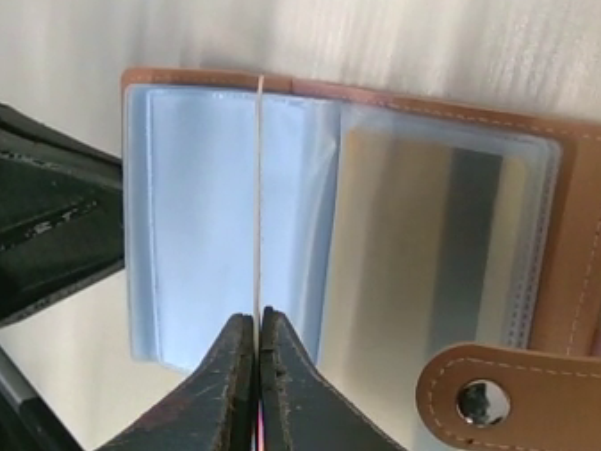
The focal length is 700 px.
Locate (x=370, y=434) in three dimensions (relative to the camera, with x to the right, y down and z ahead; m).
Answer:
(0.008, 0.025, 0.085)

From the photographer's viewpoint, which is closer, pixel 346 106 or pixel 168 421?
pixel 168 421

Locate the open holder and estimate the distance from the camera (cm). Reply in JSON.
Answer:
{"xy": [585, 209], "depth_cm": 14.4}

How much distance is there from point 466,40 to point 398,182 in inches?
1.45

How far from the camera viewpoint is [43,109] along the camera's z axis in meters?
0.335

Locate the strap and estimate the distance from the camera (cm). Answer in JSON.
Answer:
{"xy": [548, 396], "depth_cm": 13.0}

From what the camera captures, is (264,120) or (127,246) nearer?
(264,120)

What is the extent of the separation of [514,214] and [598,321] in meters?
0.028

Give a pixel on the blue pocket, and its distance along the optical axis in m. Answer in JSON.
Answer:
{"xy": [186, 229], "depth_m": 0.216}

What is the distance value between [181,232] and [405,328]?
8.2cm

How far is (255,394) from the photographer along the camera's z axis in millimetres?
103

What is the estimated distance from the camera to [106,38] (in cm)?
28.6

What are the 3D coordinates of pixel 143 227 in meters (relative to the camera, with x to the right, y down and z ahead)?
(-0.050, 0.001, 0.221)

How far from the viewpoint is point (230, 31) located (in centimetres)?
22.7

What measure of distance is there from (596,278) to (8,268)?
0.174 metres

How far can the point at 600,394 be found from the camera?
0.130 m

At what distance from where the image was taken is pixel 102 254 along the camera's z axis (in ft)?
0.758

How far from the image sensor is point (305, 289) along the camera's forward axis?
0.197 meters

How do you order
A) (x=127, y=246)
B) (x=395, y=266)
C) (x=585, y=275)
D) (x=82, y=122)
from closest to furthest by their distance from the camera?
1. (x=585, y=275)
2. (x=395, y=266)
3. (x=127, y=246)
4. (x=82, y=122)

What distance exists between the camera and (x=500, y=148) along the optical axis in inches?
6.05
